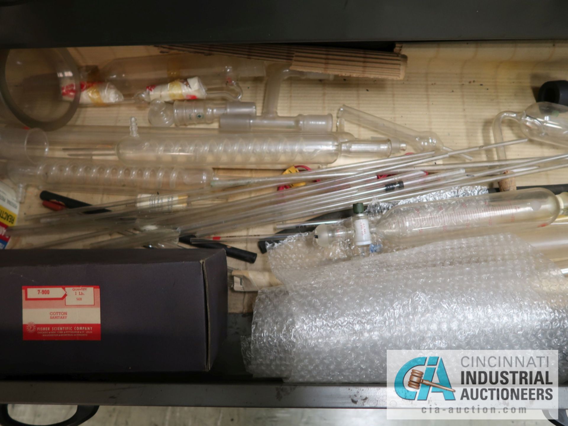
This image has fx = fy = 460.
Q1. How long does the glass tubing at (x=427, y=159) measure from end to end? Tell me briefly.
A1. The estimated length of the glass tubing at (x=427, y=159) is 0.620 m.

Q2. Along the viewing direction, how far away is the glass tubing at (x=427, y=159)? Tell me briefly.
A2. The camera sees the glass tubing at (x=427, y=159) at a depth of 0.658 m.

